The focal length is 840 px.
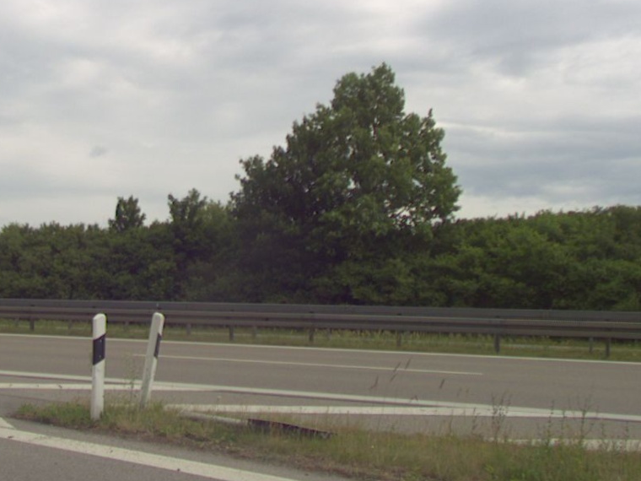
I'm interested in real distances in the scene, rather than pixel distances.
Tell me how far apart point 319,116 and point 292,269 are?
820 centimetres

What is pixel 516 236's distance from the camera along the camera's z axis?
128 feet

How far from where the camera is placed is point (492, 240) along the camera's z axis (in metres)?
40.1

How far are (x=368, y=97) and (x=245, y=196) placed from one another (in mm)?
8032

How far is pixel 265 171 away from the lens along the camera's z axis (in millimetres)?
42197

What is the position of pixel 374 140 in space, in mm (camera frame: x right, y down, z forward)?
(2469, -4733, 43191)

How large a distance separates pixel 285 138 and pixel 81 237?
46.6ft

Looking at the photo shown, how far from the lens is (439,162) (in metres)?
44.6

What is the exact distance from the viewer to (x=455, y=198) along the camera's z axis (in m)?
41.8

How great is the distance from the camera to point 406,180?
3992cm

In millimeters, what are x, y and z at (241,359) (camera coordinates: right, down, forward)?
(-1457, 2153, 15704)

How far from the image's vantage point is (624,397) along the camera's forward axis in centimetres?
1141

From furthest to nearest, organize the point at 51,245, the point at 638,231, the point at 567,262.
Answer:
1. the point at 51,245
2. the point at 638,231
3. the point at 567,262

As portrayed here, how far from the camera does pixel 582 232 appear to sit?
39.9 meters

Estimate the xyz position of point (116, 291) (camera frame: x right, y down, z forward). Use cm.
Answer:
(-1058, 258, 4325)

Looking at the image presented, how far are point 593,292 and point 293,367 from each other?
929 inches

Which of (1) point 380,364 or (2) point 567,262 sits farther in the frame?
(2) point 567,262

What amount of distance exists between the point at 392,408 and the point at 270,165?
104ft

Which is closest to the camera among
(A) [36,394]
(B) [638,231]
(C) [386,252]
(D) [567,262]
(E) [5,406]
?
(E) [5,406]

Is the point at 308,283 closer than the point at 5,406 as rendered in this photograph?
No

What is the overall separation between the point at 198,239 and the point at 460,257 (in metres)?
13.7

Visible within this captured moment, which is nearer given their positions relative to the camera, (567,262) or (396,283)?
(567,262)

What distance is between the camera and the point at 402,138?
138ft
